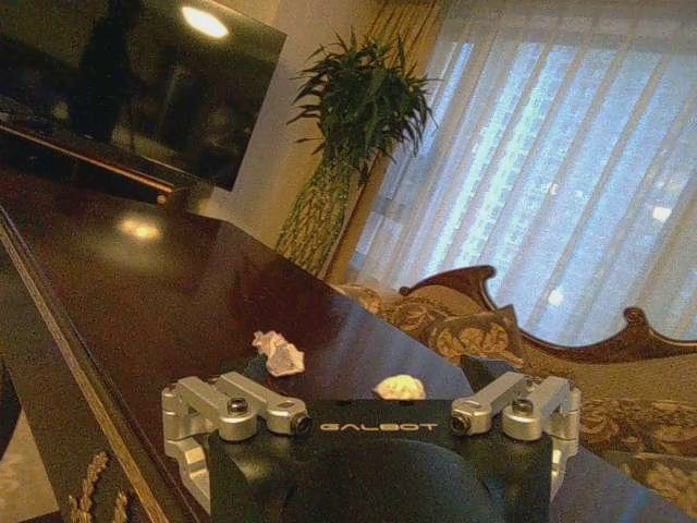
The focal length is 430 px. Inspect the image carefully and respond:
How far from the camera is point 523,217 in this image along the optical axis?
2.38 m

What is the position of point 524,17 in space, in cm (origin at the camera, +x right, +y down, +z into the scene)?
(106.5, -145.7, 248.3)

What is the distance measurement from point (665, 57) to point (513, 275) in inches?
49.89

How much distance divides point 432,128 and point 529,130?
621 millimetres

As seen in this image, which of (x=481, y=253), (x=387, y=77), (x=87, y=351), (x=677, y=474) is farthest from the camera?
(x=481, y=253)

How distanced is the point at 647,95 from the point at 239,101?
83.67 inches

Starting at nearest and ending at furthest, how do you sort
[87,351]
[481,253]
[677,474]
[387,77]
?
[87,351] → [677,474] → [387,77] → [481,253]

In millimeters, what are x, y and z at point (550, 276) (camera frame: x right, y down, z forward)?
(1103, 59, 2260)

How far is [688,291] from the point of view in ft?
6.24

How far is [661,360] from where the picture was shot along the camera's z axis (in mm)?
1430

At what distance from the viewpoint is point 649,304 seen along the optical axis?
77.97 inches

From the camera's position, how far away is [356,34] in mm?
2962

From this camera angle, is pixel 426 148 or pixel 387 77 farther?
pixel 426 148

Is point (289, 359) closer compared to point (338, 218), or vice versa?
point (289, 359)

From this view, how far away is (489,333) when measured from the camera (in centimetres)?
148.0

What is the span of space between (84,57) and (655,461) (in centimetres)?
290.1

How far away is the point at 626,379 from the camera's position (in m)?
1.44

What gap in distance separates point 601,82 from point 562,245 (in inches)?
34.40

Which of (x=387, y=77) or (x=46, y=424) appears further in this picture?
(x=387, y=77)

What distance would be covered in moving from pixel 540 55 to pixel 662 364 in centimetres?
182.1

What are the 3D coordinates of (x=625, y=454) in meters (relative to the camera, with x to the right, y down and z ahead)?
(0.785, 0.528, 1.174)

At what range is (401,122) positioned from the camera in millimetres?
2279

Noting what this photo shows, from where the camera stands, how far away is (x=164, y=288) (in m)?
0.46
